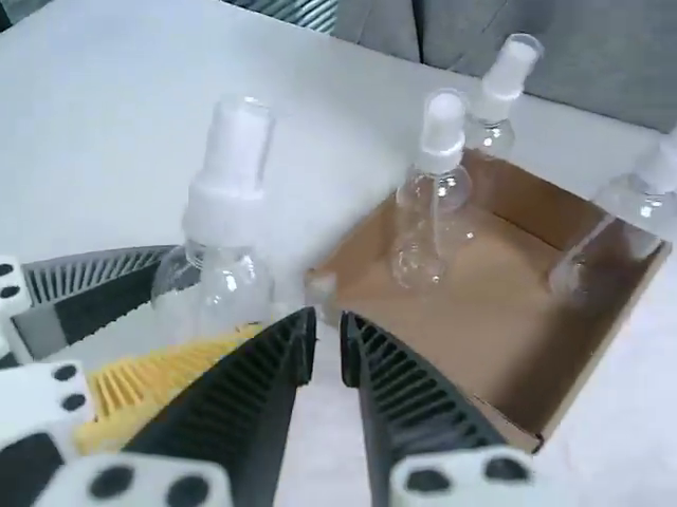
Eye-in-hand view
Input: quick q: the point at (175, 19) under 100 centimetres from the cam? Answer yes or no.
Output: Yes
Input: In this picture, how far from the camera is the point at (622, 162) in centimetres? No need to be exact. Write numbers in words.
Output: Forty-one centimetres
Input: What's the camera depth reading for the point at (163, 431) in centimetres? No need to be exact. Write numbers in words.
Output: Nine centimetres
